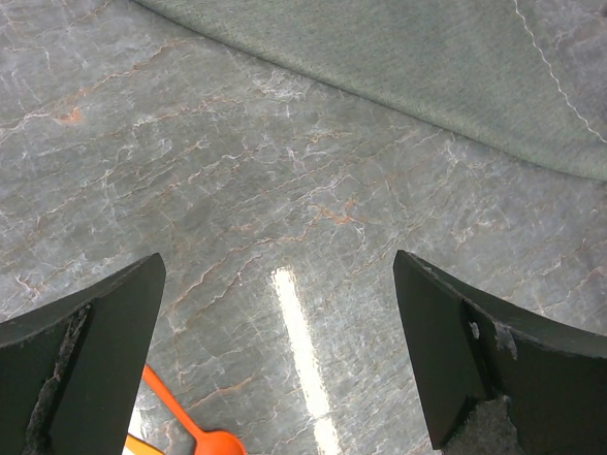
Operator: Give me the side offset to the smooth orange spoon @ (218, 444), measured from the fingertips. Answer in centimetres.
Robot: left: 5.2 centimetres
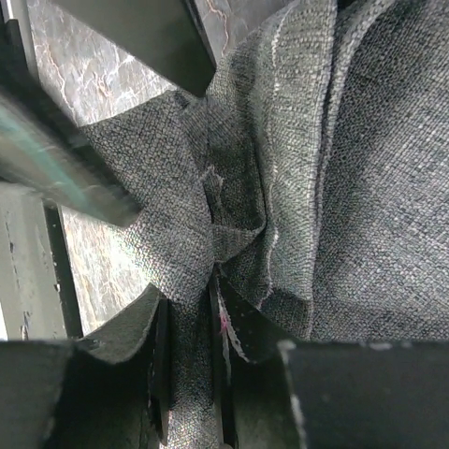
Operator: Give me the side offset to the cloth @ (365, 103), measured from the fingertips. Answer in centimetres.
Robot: right: 5.1 centimetres
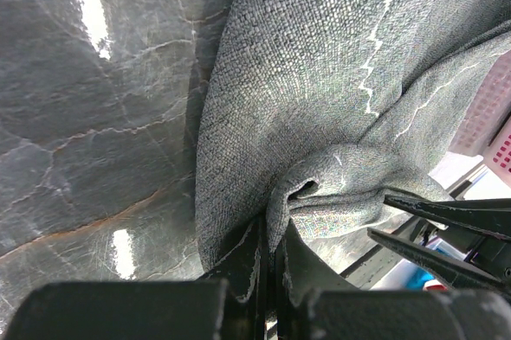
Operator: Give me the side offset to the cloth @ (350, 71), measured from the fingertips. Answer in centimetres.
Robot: right: 3.0 centimetres
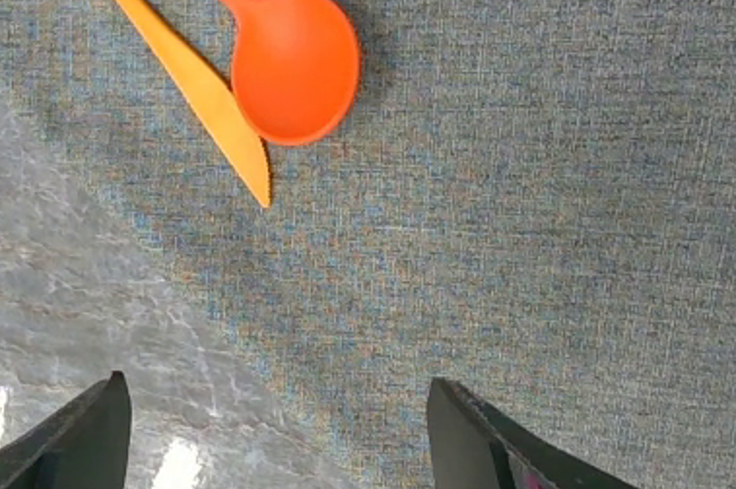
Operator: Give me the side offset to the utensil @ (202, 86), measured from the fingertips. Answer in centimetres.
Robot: left: 2.3 centimetres
